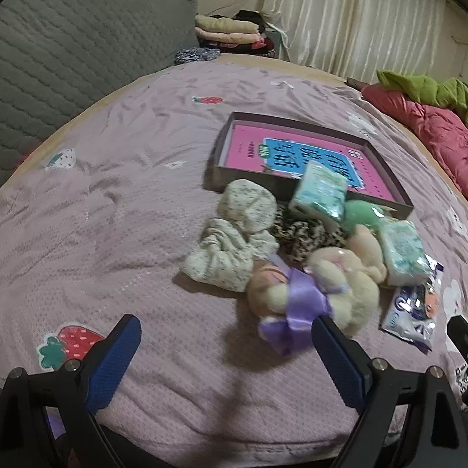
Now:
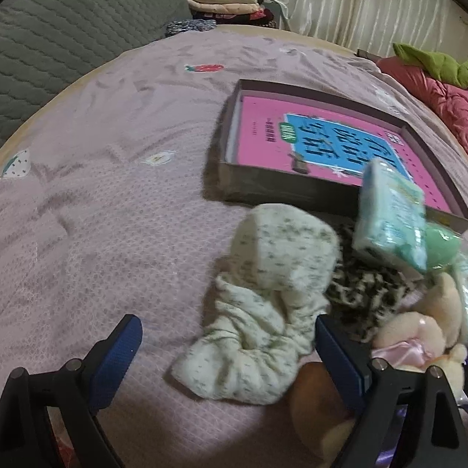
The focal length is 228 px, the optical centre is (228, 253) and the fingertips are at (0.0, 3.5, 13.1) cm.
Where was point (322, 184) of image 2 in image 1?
[278, 179]
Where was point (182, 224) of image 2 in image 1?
[189, 199]
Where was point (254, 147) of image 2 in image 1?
[238, 160]
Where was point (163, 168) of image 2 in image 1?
[177, 170]
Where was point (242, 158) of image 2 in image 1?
[228, 165]
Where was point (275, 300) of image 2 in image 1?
[239, 229]
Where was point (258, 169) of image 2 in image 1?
[237, 170]
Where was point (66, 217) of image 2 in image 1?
[113, 192]
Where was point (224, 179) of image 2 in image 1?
[216, 177]
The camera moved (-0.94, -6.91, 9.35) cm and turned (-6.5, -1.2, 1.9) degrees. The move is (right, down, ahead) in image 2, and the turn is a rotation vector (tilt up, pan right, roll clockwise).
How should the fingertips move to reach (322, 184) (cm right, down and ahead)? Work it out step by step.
Same point in image 1: (278, 179)
Lens distortion: too large to triangulate
Estimated depth ≈ 15.3 cm
Right of the camera ≈ 7.0 cm
Down from the camera ≈ -5.1 cm
From the fingertips = (right, down, depth) − fingertips = (7.0, -5.1, 15.3) − (0.0, 3.5, 13.1) = (7.0, -8.6, 2.2) cm
If I closed now, would that point be between the fingertips? no
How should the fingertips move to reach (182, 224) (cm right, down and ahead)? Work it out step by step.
Same point in image 1: (189, 199)
Lens distortion: small
Without the rotation = (189, 199) rotated by (6.5, 1.2, -1.9) degrees = (190, 172)
Parallax in y = 172 − 224 = -52 px
Pixels from centre = 172 − 253 = -81 px
Depth = (focal length × move down − pixels from centre × move ahead) / parallax = (228 × (-6.91) − (-81) × 9.35) / (-52) = (-1575.48 − (-757.35)) / (-52) = -818.13 / (-52) = 15.7 cm
Right of the camera = (x − centre x) × depth / focal length = (182 − 228) × 15.7 / 228 = -3.2 cm
Down from the camera = (y − centre y) × depth / focal length = (224 − 253) × 15.7 / 228 = -2.0 cm
From the fingertips = (right, down, depth) − fingertips = (-3.2, -2.0, 15.7) − (0.0, 3.5, 13.1) = (-3.2, -5.5, 2.6) cm
If I closed now, would that point be between the fingertips? no
